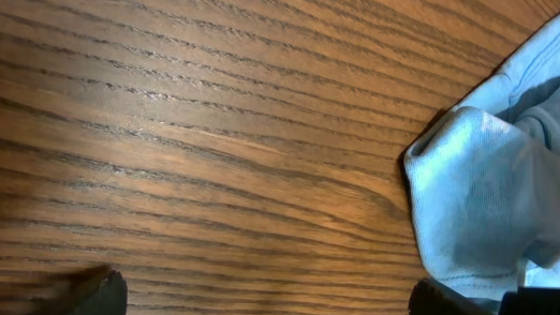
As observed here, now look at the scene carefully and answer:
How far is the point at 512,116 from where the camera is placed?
0.667 feet

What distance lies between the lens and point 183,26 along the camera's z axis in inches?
3.94

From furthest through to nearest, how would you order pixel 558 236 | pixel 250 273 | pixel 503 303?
pixel 558 236 > pixel 503 303 > pixel 250 273

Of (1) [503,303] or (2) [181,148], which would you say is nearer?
(2) [181,148]

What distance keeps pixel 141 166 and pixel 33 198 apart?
0.027 meters

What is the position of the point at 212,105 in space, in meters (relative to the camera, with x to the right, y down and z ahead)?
(-0.021, -0.016, 0.107)

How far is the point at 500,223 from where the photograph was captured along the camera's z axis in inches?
6.59

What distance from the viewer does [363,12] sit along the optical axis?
13.8 cm

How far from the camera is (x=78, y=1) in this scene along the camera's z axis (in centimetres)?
8.5

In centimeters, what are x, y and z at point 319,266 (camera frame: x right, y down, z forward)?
(1.5, 4.3, 13.8)

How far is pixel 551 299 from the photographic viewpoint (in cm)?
14.0

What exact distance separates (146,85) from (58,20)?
2.5 centimetres

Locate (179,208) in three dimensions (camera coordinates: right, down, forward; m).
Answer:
(-0.030, 0.015, 0.104)

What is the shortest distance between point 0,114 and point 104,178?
0.027 m

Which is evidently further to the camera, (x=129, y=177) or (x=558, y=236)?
(x=558, y=236)

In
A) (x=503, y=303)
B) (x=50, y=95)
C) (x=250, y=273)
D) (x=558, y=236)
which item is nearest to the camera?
(x=50, y=95)

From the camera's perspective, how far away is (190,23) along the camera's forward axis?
101 millimetres

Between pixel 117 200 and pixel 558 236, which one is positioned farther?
pixel 558 236

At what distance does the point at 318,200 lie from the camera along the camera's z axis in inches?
5.28

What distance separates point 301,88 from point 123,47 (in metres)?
0.060

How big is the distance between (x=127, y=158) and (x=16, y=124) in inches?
1.03

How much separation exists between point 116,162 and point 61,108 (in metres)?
0.019

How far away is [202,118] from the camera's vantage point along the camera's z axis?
0.346 feet
